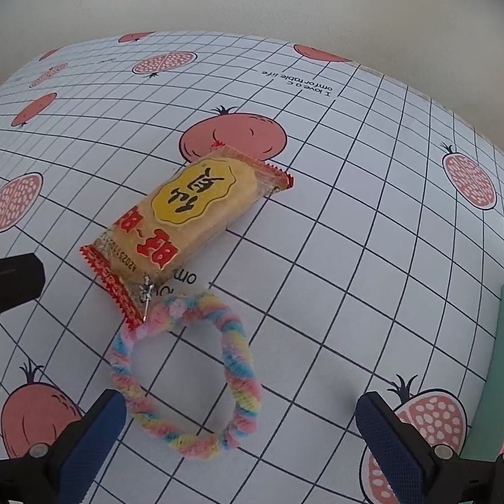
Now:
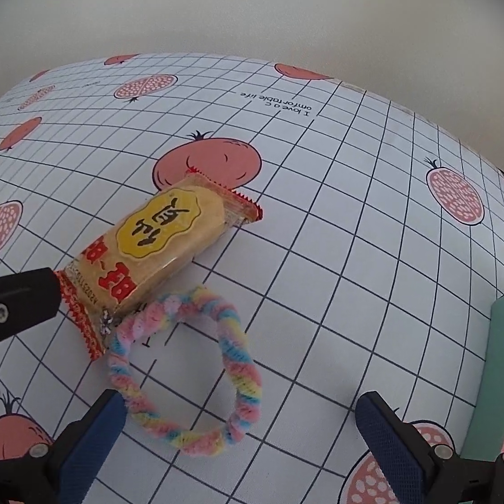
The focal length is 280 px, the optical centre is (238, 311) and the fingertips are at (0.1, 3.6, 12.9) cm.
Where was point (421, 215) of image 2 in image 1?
[438, 196]
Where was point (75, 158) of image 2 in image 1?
[96, 130]
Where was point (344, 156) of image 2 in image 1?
[365, 136]
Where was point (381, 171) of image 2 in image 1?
[400, 153]
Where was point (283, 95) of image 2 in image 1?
[304, 75]
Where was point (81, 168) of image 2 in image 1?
[104, 139]
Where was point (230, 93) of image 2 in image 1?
[251, 71]
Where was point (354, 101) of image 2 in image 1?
[373, 84]
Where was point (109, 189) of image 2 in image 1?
[135, 159]
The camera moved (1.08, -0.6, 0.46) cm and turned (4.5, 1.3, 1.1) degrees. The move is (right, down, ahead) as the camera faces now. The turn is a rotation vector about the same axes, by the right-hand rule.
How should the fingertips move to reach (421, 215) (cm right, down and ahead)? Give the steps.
Same point in image 1: (438, 196)
Lens distortion: too large to triangulate
Depth by eye ≈ 14.1 cm
Right of the camera ≈ 11.6 cm
Down from the camera ≈ -6.1 cm
From the fingertips = (right, down, depth) − fingertips = (11.6, -6.1, 14.1) − (0.1, 3.6, 12.9) = (11.5, -9.7, 1.2) cm
Would closing now pinch that exact spot? no
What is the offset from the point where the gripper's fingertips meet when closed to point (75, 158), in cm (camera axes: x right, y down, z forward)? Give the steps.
Same point in image 1: (96, 130)
Lens distortion: too large to triangulate
Depth by eye ≈ 16.6 cm
Right of the camera ≈ -12.7 cm
Down from the camera ≈ -11.9 cm
From the fingertips = (right, down, depth) − fingertips = (-12.7, -11.9, 16.6) − (0.1, 3.6, 12.9) = (-12.8, -15.5, 3.7) cm
Would closing now pinch that exact spot? no
